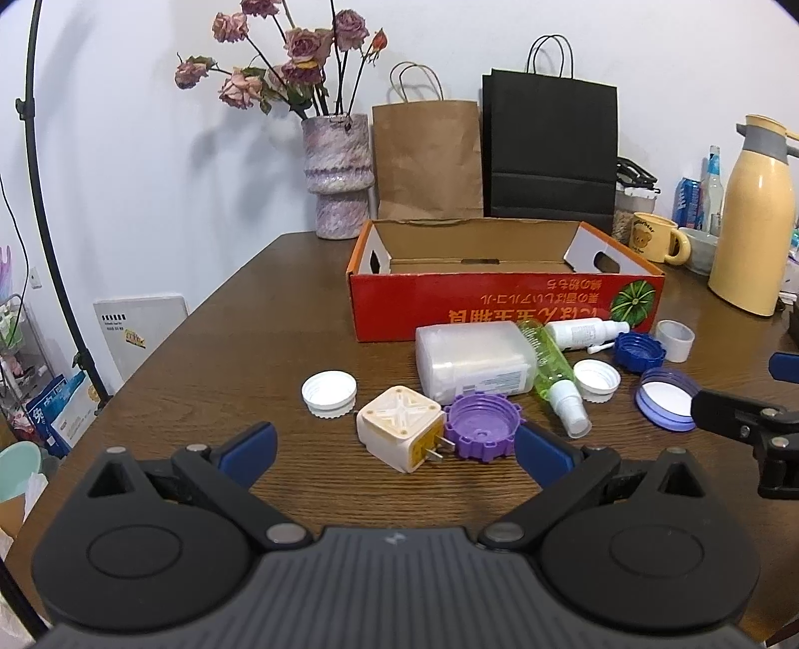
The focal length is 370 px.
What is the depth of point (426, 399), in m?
0.236
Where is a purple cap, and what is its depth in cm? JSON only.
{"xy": [483, 425], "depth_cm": 23.7}
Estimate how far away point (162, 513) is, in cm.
5.6
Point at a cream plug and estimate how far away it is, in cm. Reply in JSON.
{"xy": [400, 427], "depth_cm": 21.6}
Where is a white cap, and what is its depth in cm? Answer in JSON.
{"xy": [330, 392], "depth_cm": 27.1}
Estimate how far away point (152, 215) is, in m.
0.803
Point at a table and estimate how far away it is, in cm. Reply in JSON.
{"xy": [300, 320], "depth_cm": 41.4}
